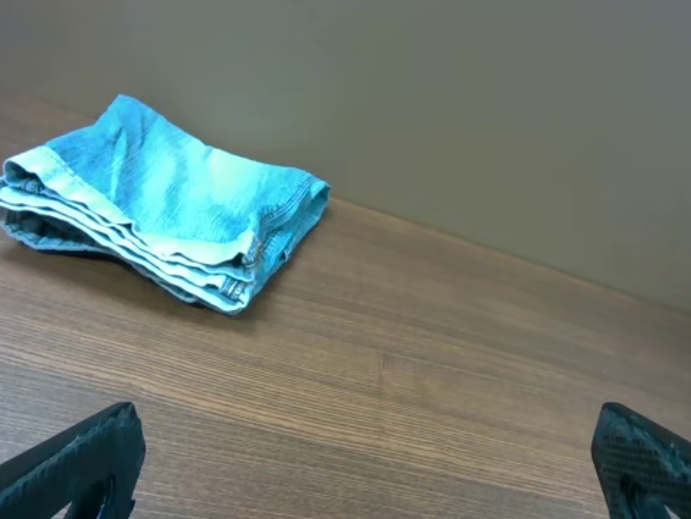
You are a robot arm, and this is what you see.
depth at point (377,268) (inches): 19.7
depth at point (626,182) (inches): 22.4
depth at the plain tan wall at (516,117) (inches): 21.1
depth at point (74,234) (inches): 13.9
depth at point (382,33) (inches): 19.7
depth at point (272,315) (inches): 15.1
